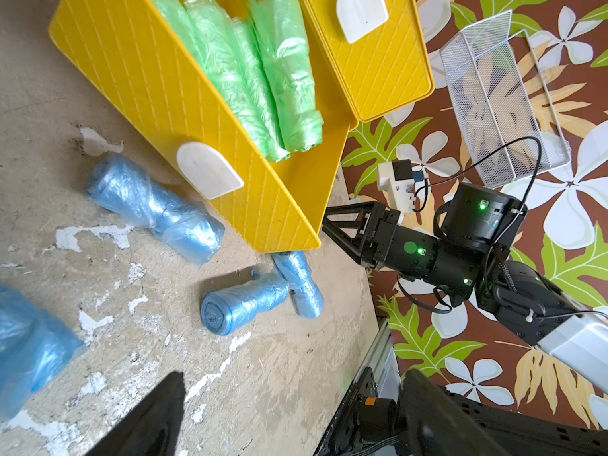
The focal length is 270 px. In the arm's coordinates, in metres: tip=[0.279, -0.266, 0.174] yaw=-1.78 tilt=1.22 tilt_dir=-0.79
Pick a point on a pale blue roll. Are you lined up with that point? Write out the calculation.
Pale blue roll: at (232, 305)
Spot straight below the gripper: (94, 376)
Gap right in the picture ≈ 0.081 m
Gap up in the picture ≈ 0.052 m
Picture right, in the arm's axes = (cos(yaw), sin(yaw)) = (cos(-1.78), sin(-1.78)) = (-0.208, -0.978)
Picture up, in the arm's axes = (-sin(yaw), cos(yaw)) = (0.978, -0.208)
Move = gap right × picture right + gap up × picture up = 0.081 × (-0.208, -0.978) + 0.052 × (0.978, -0.208) = (0.034, -0.090) m
Target = tip + move = (0.279, -0.266) + (0.034, -0.090) = (0.313, -0.356) m
Distance to move = √(0.034² + (-0.090)²) = 0.096 m
Lined up (within 0.02 m)? 0.096 ≥ 0.02, so no
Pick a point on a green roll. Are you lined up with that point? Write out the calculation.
Green roll: at (277, 15)
Spot straight below the gripper: (94, 376)
Gap right in the picture ≈ -0.001 m
Gap up in the picture ≈ 0.226 m
Picture right, in the arm's axes = (cos(yaw), sin(yaw)) = (cos(-1.78), sin(-1.78)) = (-0.208, -0.978)
Picture up, in the arm's axes = (-sin(yaw), cos(yaw)) = (0.978, -0.208)
Move = gap right × picture right + gap up × picture up = -0.001 × (-0.208, -0.978) + 0.226 × (0.978, -0.208) = (0.221, -0.046) m
Target = tip + move = (0.279, -0.266) + (0.221, -0.046) = (0.500, -0.312) m
Distance to move = √(0.221² + (-0.046)²) = 0.226 m
Lined up (within 0.02 m)? 0.226 ≥ 0.02, so no
